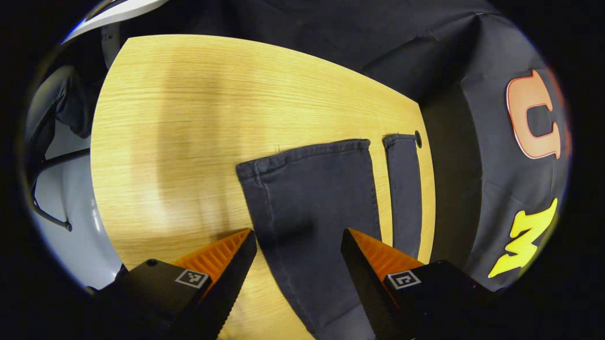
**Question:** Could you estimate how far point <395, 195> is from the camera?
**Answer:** 12.4 inches

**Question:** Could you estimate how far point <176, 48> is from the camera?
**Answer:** 4.2 inches

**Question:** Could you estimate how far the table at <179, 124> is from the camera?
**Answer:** 4.6 inches

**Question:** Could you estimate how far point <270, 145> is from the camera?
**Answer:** 6.6 inches

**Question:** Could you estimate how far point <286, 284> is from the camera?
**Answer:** 6.4 inches

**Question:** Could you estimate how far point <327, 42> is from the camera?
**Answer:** 19.0 inches

